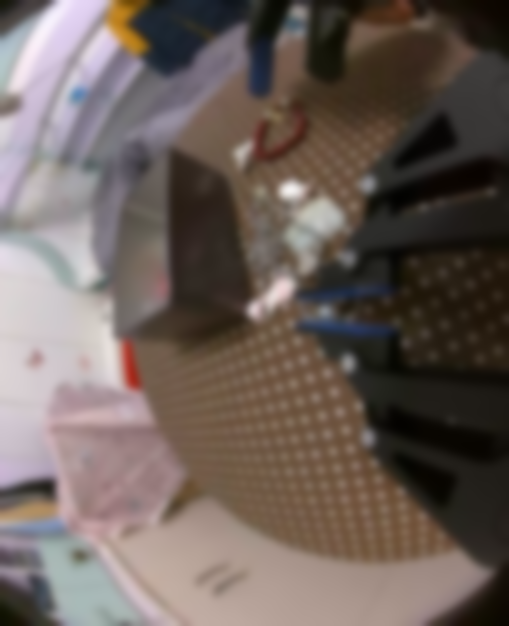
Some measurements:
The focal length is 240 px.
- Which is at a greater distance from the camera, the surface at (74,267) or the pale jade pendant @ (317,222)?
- the surface at (74,267)
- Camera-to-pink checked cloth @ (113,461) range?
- 65.2 cm
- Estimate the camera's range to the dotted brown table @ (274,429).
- 14.6 cm
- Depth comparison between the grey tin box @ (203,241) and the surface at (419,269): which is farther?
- the grey tin box @ (203,241)
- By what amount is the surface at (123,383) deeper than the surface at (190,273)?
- 105.5 cm
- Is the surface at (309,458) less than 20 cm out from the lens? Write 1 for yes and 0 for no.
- 1
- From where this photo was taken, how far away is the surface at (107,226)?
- 119.7 cm
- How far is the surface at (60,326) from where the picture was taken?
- 123.9 cm
